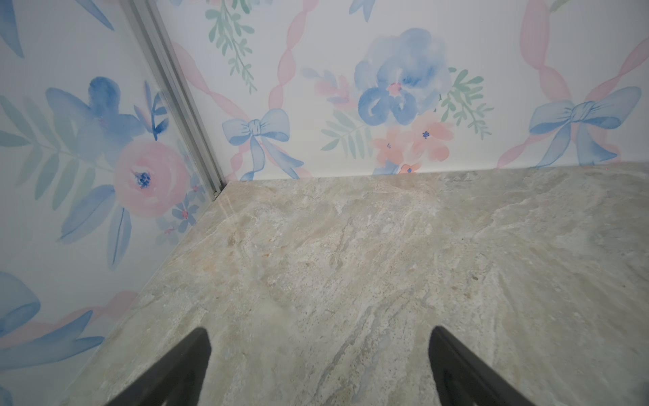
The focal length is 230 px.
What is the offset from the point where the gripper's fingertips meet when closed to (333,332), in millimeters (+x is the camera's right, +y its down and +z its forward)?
(16, 68, 139)

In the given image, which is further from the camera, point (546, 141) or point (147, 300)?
point (546, 141)

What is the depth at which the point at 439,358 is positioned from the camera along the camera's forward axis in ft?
0.279

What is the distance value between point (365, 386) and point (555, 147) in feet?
1.665

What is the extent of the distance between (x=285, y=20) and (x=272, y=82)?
8.9cm

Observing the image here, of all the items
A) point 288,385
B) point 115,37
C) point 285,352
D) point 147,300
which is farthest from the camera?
point 115,37

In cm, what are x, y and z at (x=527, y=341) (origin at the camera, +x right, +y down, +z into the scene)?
(18.9, 11.3, 20.5)

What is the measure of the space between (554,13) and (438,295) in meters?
0.405

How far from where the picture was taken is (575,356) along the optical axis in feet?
0.632

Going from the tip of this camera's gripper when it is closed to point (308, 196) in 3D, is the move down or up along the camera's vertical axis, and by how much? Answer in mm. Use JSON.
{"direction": "up", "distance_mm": 72}

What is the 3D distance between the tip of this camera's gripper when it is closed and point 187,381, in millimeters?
48

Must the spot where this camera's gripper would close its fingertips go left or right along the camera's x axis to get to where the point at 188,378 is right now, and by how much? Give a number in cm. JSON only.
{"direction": "left", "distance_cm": 4.5}

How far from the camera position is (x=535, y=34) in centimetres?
33.2

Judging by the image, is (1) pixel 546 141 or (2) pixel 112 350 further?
(1) pixel 546 141

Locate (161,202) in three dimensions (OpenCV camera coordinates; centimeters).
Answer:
(-28.0, -1.0, 40.4)

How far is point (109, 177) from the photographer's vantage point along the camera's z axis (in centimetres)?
32.0

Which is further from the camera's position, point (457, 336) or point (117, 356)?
point (117, 356)

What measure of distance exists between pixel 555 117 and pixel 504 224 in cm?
23.0

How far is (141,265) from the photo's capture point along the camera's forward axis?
1.190ft

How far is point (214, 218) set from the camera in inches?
16.12

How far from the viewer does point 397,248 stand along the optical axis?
0.304 metres

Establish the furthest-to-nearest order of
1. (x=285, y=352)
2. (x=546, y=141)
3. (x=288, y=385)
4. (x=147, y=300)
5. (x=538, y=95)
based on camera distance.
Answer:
(x=546, y=141), (x=538, y=95), (x=147, y=300), (x=285, y=352), (x=288, y=385)

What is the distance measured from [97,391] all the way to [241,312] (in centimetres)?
14.4

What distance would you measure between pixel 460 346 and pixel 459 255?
242 millimetres

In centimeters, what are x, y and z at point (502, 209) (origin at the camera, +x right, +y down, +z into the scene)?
(27.2, 0.2, 33.4)

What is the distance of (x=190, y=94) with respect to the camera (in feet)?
1.424

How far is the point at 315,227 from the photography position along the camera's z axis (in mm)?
358
